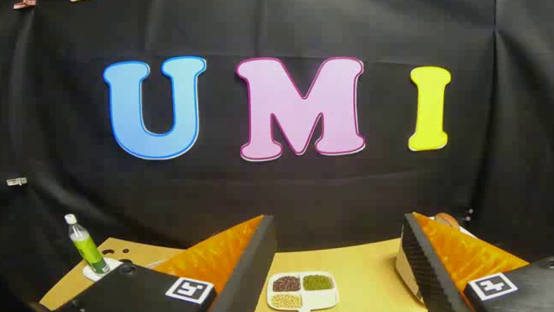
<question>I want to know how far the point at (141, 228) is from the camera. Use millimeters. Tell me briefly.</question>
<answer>Maybe 885 mm.</answer>
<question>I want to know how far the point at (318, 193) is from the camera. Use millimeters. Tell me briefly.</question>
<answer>Maybe 850 mm.</answer>
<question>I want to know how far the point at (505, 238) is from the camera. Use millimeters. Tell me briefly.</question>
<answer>Maybe 759 mm.</answer>
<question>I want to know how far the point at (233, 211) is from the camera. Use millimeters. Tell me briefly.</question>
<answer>Maybe 862 mm.</answer>
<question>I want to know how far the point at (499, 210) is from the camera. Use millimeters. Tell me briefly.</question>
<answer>Maybe 798 mm.</answer>
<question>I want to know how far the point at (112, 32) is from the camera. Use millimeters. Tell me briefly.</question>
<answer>Maybe 724 mm.</answer>
